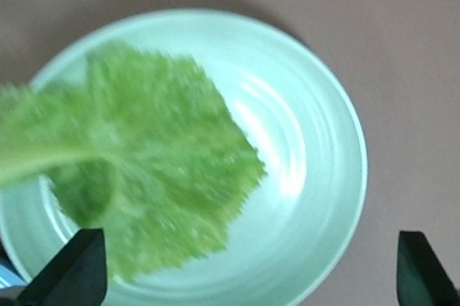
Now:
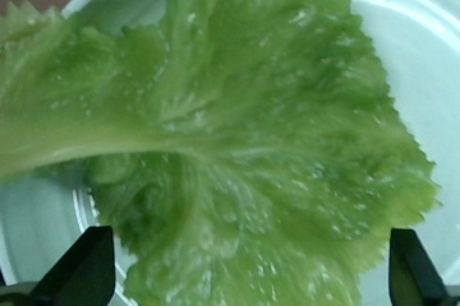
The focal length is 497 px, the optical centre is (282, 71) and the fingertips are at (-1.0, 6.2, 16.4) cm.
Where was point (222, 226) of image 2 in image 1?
[134, 199]
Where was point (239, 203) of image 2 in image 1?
[143, 185]
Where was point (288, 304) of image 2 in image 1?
[184, 247]
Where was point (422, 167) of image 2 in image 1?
[252, 152]
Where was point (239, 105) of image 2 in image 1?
[137, 128]
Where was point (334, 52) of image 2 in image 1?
[191, 93]
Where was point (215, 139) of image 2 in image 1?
[125, 149]
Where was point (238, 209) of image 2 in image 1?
[143, 189]
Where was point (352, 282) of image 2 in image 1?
[221, 228]
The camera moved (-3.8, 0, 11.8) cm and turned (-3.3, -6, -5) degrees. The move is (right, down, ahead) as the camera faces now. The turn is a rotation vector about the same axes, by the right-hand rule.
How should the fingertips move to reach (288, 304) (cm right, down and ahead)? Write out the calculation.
In image 1: (184, 247)
Lens distortion: small
With the camera's turn undone = (184, 247) rotated by (3.3, 6, 5) degrees = (225, 206)
Disparity in y = 206 - 304 = -98 px
Pixels from centre = 206 - 71 = 135 px
Depth = (focal length · move down - pixels from centre · move ahead) / disparity = (497 · 0 - 135 · 11.8) / (-98) = (0 - 1593) / (-98) = -1593 / (-98) = 16.3 cm
Right of the camera = (x - centre x) · depth / focal length = (288 - 282) · 16.3 / 497 = 0.2 cm
Down from the camera = (y - centre y) · depth / focal length = (304 - 71) · 16.3 / 497 = 7.6 cm
From the fingertips = (right, down, depth) - fingertips = (0.2, 7.6, 16.3) - (-1.0, 6.2, 16.4) = (1.2, 1.4, -0.1) cm
Between the fingers? maybe
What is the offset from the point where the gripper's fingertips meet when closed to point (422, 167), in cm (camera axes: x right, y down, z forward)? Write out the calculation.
In image 1: (252, 152)
Lens distortion: small
With the camera's turn undone = (252, 152) rotated by (3.3, 6, 5) degrees = (298, 122)
Disparity in x = 298 - 422 = -124 px
Pixels from centre = 298 - 282 = 16 px
Depth = (focal length · move right - pixels from centre · move ahead) / disparity = (497 · (-3.8) - 16 · 11.8) / (-124) = (-1888.6 - 188.8) / (-124) = -2077.4 / (-124) = 16.8 cm
Right of the camera = (x - centre x) · depth / focal length = (422 - 282) · 16.8 / 497 = 4.7 cm
Down from the camera = (y - centre y) · depth / focal length = (167 - 71) · 16.8 / 497 = 3.2 cm
From the fingertips = (right, down, depth) - fingertips = (4.7, 3.2, 16.8) - (-1.0, 6.2, 16.4) = (5.7, -3.0, 0.4) cm
Between the fingers? no
